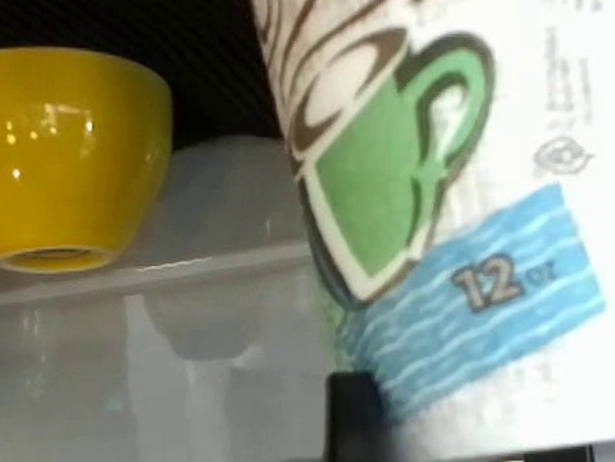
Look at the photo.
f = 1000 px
range the spot at (400,284) to the yellow ceramic cup located at (55,152) (m):
0.217
depth to the yellow ceramic cup located at (55,152) (m):
0.344
the spot at (145,15) camera range (m):
0.323
the spot at (400,284) range from camera (m):
0.153
the spot at (237,409) camera range (m):
0.420
the spot at (71,314) z distance from camera (m):
0.447
the spot at (506,358) depth value (m):
0.146
